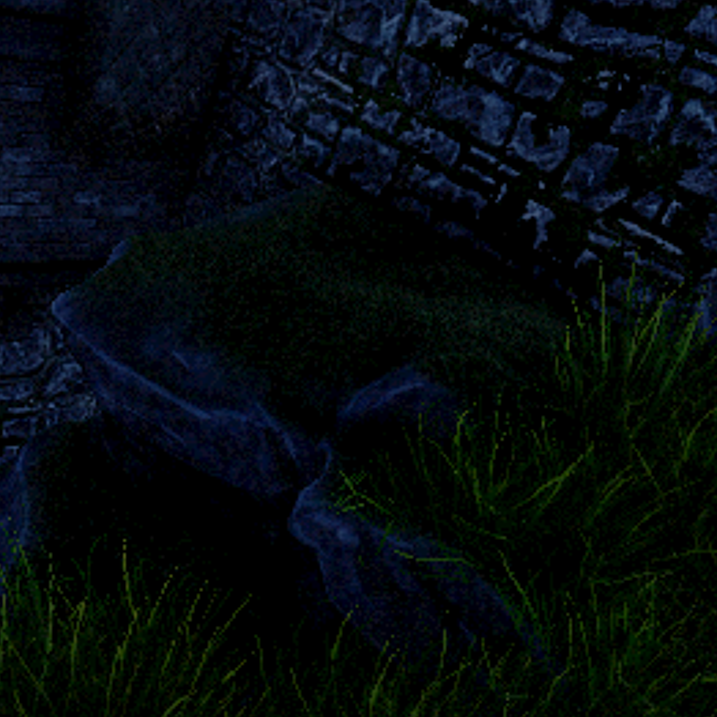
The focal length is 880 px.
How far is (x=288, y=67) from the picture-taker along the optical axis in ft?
30.6

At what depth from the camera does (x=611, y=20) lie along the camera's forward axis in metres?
7.25

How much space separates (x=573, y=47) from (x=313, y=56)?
2739 millimetres

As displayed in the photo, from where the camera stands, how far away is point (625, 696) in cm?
368

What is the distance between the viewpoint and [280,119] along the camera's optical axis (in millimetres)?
9469

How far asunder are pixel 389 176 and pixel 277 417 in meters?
3.92

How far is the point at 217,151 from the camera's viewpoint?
33.2 feet

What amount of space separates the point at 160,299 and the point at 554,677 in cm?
387

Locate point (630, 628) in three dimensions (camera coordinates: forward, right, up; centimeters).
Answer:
(356, 103, -107)

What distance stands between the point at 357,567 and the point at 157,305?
2.85m

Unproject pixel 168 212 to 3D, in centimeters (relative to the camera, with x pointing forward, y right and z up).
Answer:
(1043, -232, 171)

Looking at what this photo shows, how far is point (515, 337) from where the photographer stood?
5906 millimetres

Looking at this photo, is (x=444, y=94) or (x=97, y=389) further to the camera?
(x=444, y=94)

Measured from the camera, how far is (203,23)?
8759 mm

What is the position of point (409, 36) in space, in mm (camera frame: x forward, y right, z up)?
(8384, 352, 2813)

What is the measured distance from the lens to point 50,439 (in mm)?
6706

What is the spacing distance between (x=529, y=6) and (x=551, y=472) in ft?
15.3

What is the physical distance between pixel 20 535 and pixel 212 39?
553cm

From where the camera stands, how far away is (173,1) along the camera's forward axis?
27.5 ft
